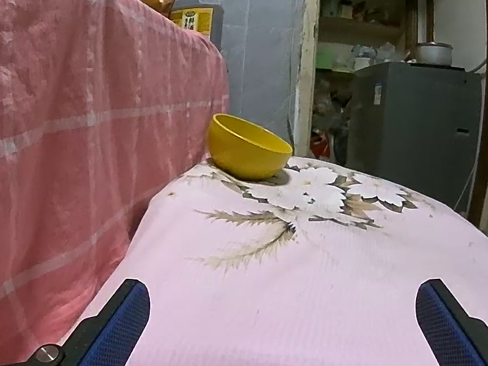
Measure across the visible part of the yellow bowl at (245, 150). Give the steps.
Actual span: about 12.2 cm
Edge pixels: (208, 130), (280, 169)
Span in the image = sqrt((280 - 208)^2 + (169 - 130)^2) = 82 px
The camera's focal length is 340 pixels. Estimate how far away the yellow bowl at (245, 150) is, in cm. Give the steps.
Depth = focal length * actual span / span in the image = 340 * 12.2 / 82 = 50.6 cm
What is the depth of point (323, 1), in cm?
200.6
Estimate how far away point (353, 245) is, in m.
0.327
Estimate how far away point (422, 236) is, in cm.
39.8
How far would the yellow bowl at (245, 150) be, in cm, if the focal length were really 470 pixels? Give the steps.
Depth = focal length * actual span / span in the image = 470 * 12.2 / 82 = 69.9 cm
